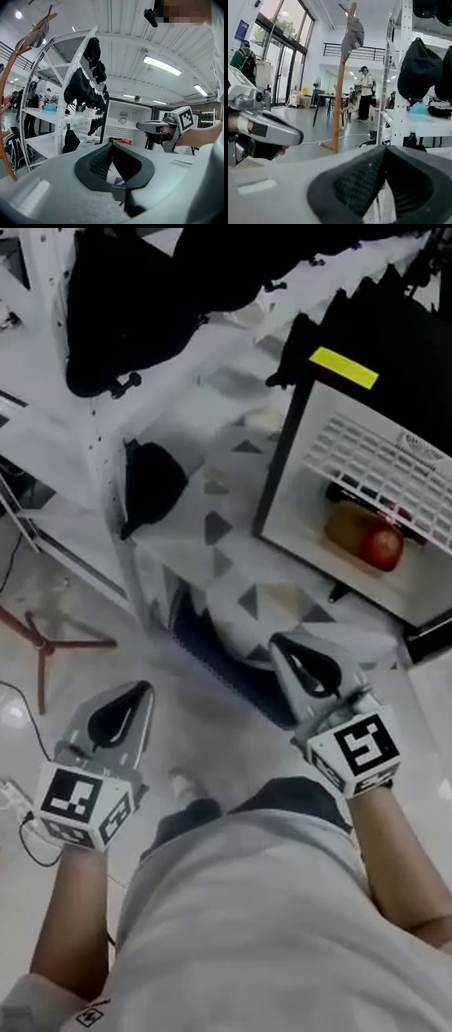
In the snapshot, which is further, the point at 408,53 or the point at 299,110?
the point at 299,110

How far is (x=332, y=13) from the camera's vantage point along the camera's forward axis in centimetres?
485.1

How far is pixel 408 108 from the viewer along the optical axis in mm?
879

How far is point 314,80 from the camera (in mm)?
5699

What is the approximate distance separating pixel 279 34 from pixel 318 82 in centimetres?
244.1

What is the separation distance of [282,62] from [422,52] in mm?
5167

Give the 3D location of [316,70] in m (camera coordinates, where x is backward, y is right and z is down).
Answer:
(-5.678, -1.143, -1.840)

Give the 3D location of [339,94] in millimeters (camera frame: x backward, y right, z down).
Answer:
(-699, -6, -98)

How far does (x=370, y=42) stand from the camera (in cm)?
536.0

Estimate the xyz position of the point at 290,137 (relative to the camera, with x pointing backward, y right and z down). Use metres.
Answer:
(-0.210, -0.080, 0.041)

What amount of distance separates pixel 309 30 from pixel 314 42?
68.8 cm

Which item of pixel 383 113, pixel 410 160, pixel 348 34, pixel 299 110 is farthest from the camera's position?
pixel 299 110

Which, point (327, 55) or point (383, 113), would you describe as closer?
point (383, 113)

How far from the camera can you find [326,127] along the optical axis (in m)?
3.011

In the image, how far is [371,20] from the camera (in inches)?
177.54

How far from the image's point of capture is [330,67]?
5.623 metres

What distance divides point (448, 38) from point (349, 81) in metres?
4.889

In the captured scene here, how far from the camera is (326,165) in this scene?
0.084m

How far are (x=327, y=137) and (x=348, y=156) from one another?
2.437 m

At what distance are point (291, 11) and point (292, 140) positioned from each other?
18.922 ft

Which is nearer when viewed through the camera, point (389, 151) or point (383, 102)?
point (389, 151)

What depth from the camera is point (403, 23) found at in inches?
15.84

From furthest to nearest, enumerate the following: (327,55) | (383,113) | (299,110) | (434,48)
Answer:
(327,55) > (299,110) > (383,113) > (434,48)
